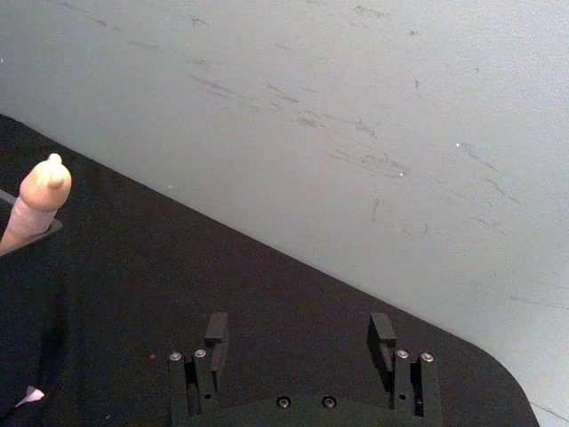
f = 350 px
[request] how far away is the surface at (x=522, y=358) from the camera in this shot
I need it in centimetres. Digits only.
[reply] 41.3
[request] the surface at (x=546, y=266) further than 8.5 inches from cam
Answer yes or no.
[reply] Yes
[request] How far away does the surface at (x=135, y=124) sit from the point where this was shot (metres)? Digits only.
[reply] 0.455
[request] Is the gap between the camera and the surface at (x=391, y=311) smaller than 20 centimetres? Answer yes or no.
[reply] No
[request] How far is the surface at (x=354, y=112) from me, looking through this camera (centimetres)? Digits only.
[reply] 37.2
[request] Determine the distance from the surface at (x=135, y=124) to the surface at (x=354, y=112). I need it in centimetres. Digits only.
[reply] 28.1
